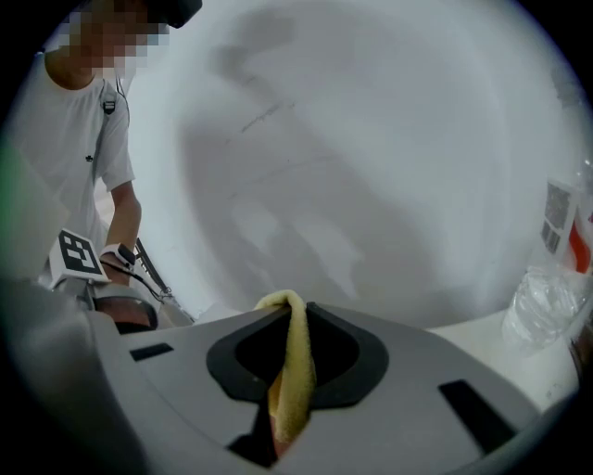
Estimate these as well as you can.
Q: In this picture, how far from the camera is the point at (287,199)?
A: 23.9 centimetres from the camera.
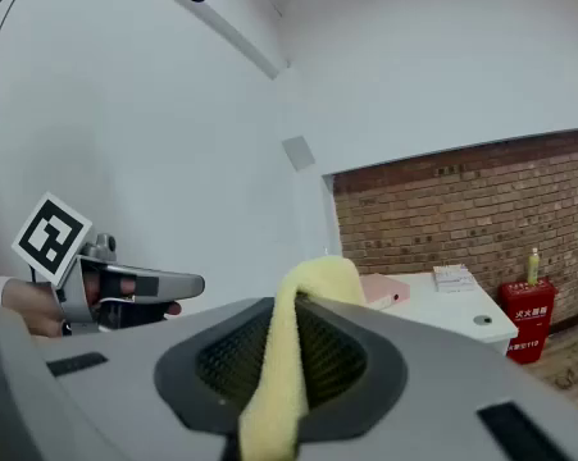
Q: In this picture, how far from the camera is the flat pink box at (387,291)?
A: 76.7 centimetres from the camera.
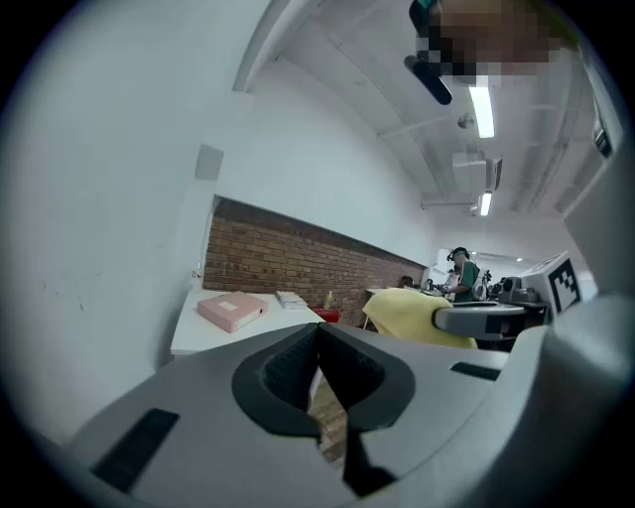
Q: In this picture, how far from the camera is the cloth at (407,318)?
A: 15.4 centimetres from the camera.
